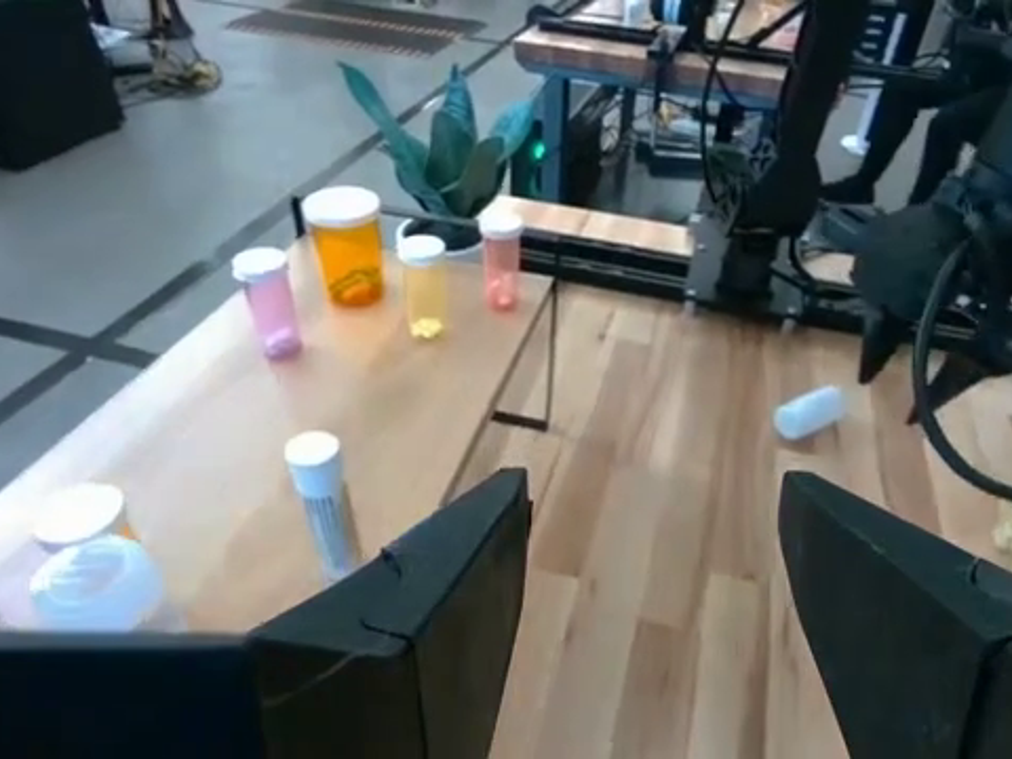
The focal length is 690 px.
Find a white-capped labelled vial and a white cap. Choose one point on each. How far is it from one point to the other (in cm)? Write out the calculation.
White-capped labelled vial: pixel (814, 410), depth ≈ 60.5 cm
White cap: pixel (336, 207), depth ≈ 42.5 cm
Gap in the image plane ≈ 37.8 cm
Depth gap = 60.5 - 42.5 = 18.0 cm
Total distance = √(gap in the image plane² + depth gap²) = √(37.8² + 18.0²) = 41.9 cm
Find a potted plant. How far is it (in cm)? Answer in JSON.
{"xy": [448, 167], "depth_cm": 61.7}
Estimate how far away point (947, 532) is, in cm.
54.1
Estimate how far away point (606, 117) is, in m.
2.537
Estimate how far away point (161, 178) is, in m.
2.771
